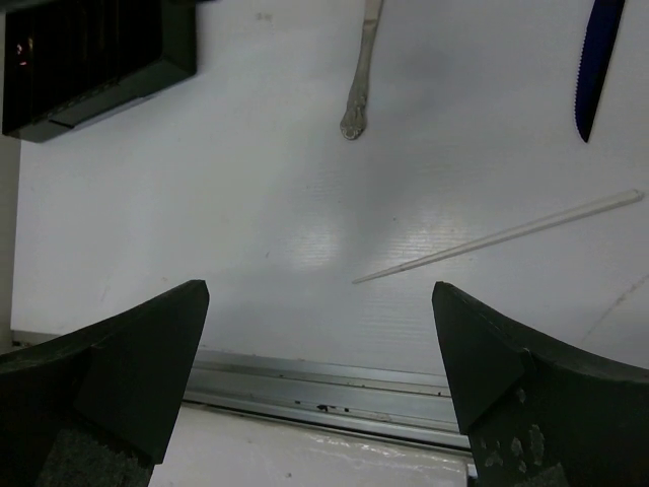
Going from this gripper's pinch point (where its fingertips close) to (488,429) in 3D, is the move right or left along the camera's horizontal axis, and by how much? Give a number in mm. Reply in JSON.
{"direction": "right", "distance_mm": 44}

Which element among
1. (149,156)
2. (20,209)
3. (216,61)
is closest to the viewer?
(216,61)

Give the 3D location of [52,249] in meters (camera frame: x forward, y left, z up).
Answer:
(0.635, 0.454, -0.013)

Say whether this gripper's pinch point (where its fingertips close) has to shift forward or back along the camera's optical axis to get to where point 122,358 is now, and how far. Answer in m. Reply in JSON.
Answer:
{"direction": "back", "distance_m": 0.058}

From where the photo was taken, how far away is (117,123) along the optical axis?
57.6 cm

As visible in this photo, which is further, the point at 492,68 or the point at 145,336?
the point at 492,68

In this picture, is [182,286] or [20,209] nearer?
[182,286]

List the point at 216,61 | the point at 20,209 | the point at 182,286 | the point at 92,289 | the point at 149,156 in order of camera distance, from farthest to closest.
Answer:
the point at 20,209
the point at 92,289
the point at 149,156
the point at 216,61
the point at 182,286

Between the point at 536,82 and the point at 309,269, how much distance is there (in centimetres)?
25.7

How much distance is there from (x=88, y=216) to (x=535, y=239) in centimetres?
59.9

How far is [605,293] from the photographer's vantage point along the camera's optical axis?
0.283 m

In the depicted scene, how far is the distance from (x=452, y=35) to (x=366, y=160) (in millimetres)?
133

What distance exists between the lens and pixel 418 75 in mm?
362

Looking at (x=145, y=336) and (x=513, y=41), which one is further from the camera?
(x=513, y=41)

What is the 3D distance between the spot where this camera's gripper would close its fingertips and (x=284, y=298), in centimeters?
27.1

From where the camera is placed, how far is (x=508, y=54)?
326 mm

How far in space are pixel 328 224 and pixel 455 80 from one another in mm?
174

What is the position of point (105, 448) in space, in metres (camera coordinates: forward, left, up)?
(0.085, 0.049, -0.045)

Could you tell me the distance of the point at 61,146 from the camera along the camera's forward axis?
644mm

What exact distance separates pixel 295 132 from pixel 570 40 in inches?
10.08

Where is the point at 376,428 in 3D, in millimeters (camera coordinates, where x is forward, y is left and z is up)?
(366, -40, -173)

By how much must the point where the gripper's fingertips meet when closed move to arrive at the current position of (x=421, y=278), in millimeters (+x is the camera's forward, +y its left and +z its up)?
(199, -82, -14)

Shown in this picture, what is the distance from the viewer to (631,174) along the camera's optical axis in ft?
0.921

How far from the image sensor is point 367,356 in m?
0.366

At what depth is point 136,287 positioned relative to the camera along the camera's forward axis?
1.729 feet

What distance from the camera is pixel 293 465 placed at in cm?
38.8

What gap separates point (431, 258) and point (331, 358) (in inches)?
5.42
